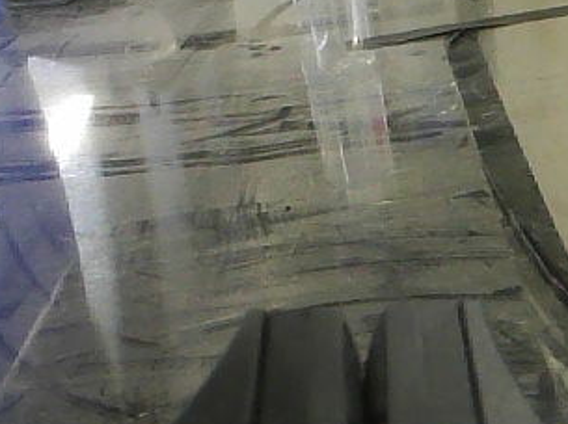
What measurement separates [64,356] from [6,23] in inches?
16.61

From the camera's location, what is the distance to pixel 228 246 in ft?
1.050

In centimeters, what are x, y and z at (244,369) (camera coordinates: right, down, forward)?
(-0.4, 1.7, 9.9)

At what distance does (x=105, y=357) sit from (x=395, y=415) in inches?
7.90

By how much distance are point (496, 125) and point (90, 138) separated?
7.42 inches

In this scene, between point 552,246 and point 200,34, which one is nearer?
point 552,246

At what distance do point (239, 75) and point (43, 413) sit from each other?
0.250m

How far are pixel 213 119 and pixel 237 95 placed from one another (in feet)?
0.090

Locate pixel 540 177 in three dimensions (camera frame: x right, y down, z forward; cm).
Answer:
(9.1, -1.2, 31.8)

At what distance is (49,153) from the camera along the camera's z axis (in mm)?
426

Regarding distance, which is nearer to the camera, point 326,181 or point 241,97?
point 326,181

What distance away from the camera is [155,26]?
579 mm

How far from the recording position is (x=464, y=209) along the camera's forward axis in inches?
12.18

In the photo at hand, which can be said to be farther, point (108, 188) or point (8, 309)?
point (108, 188)

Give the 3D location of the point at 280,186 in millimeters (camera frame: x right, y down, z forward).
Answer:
(-1, -10, 351)

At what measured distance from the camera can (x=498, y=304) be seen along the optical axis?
26.0cm

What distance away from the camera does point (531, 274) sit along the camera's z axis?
26.9 centimetres

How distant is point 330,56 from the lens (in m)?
0.470

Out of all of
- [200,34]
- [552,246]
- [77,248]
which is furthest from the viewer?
[200,34]

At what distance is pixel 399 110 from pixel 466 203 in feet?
0.296

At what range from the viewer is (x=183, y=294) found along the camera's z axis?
0.981ft

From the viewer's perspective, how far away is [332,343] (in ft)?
0.338

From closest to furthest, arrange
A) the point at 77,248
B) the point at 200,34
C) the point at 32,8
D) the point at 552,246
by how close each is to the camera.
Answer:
the point at 552,246 → the point at 77,248 → the point at 200,34 → the point at 32,8
